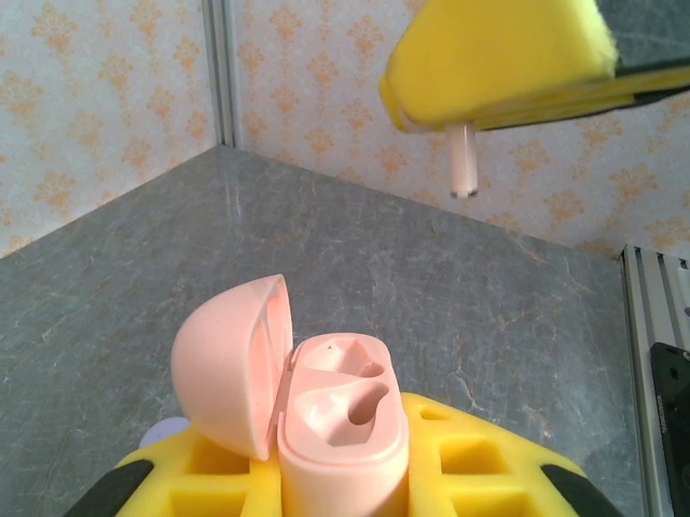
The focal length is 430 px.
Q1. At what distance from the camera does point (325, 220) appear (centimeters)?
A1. 62.7 centimeters

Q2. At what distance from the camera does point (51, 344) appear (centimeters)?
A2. 41.5 centimeters

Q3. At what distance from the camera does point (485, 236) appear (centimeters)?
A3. 62.5 centimeters

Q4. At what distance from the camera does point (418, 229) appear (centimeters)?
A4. 62.5 centimeters

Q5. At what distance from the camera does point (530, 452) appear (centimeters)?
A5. 6.4 centimeters

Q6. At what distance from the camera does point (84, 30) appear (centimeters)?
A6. 54.2 centimeters

